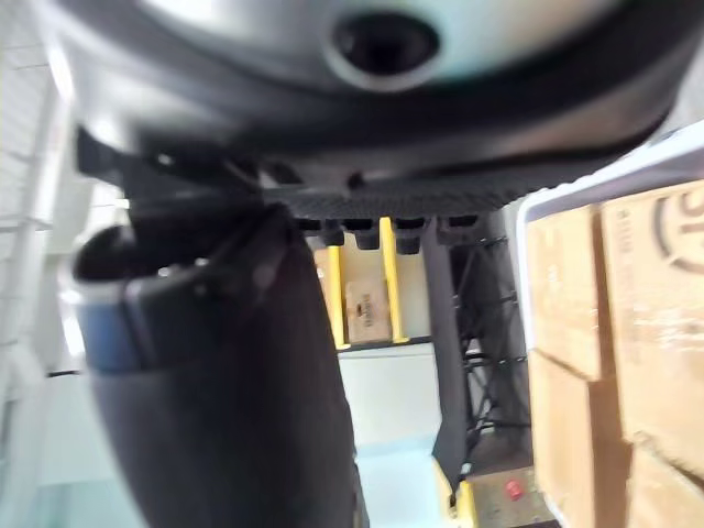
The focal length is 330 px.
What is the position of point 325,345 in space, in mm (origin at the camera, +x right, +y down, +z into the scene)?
(-8, 17, 74)

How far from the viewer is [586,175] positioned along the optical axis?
6.8 cm

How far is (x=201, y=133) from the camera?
5.4cm

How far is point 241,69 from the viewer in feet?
0.159

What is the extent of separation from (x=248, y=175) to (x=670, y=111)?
0.259 ft

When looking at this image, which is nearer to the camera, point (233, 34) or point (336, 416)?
point (233, 34)

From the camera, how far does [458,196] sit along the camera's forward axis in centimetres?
7.3

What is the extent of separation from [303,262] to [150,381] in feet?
0.107

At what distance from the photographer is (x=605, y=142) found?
0.061 metres

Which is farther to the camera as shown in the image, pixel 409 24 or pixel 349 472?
pixel 349 472

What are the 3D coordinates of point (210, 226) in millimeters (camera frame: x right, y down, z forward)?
(-25, -7, 56)

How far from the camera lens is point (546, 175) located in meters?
0.066

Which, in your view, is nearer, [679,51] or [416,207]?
[679,51]

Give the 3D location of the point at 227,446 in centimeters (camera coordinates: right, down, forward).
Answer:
(-2.1, 2.8, 5.3)

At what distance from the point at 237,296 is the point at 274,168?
24 mm

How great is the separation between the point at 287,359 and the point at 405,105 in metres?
0.048

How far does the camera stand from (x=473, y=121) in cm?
5.5

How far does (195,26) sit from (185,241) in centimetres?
3.0

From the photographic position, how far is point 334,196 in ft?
0.235

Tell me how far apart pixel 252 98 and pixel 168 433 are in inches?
2.07

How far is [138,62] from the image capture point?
4.7cm
